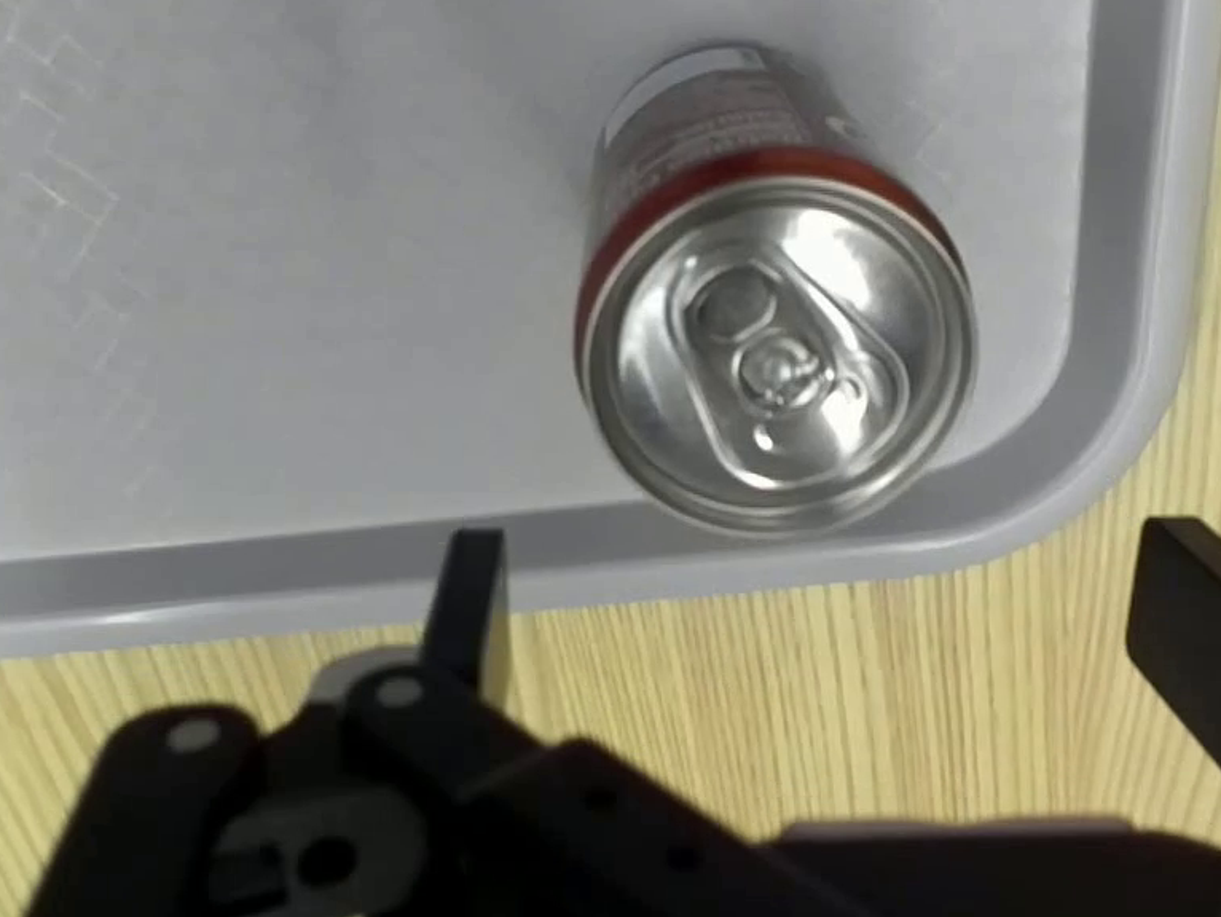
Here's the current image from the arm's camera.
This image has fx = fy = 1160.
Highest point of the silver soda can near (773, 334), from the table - 10.7 cm.
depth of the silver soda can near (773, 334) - 15.8 cm.
